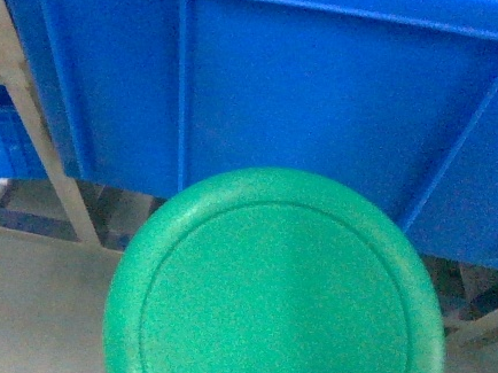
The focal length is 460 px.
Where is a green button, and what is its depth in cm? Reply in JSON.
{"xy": [274, 332], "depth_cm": 6.5}
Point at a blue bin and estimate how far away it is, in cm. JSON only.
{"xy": [375, 56], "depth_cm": 19.3}
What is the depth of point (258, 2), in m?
0.188
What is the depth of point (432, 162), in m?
0.231
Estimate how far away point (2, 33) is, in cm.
39.8
